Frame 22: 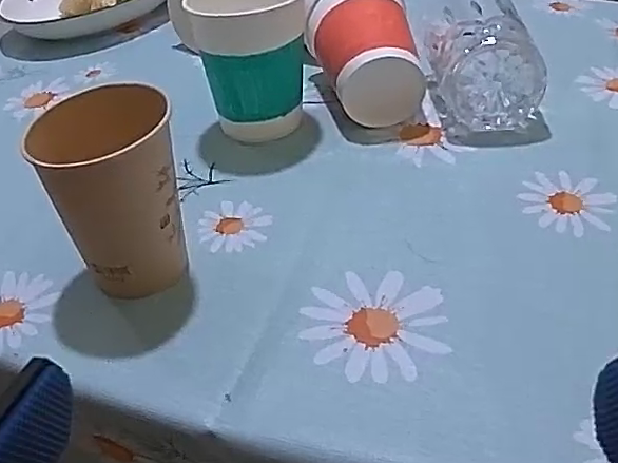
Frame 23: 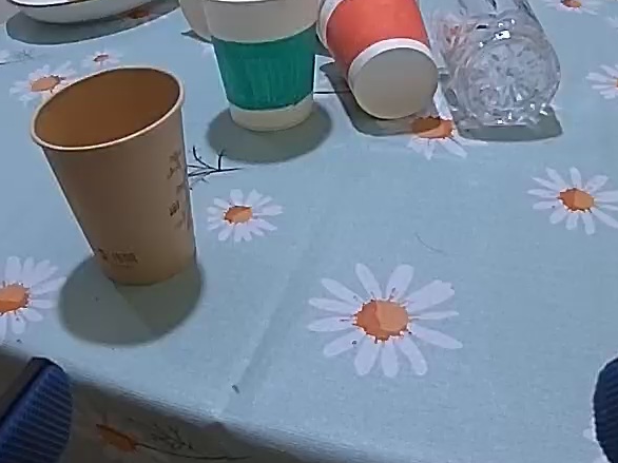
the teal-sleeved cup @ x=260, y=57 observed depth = 37.3 cm
